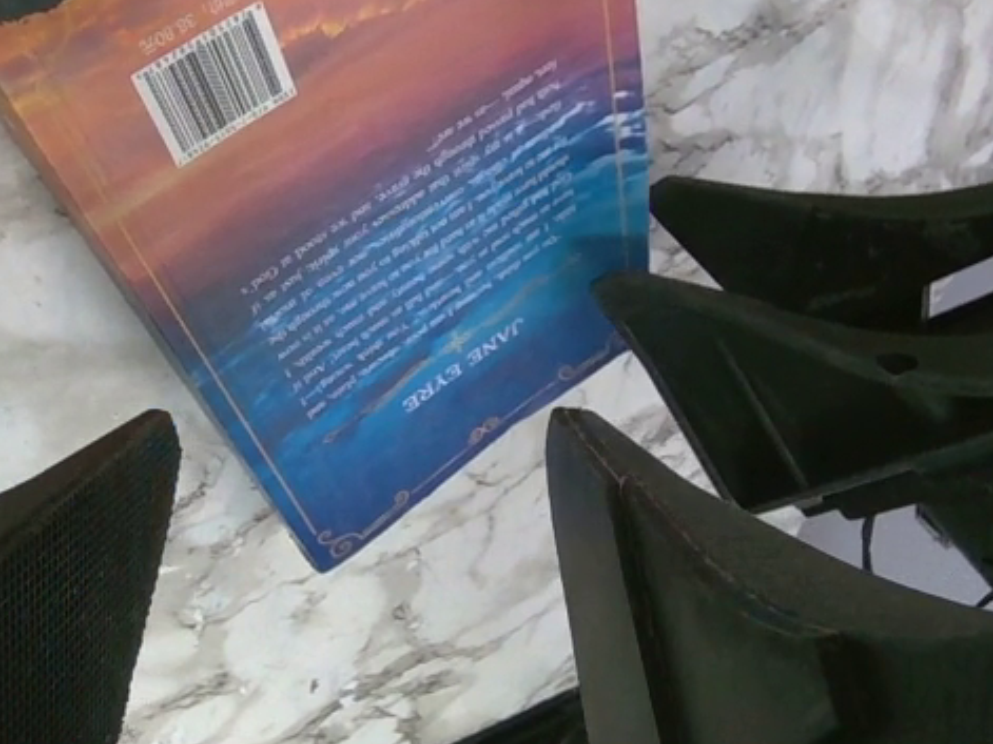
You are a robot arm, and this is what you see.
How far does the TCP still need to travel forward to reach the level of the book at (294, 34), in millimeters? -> 84 mm
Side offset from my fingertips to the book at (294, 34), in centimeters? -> 1.5 cm to the left
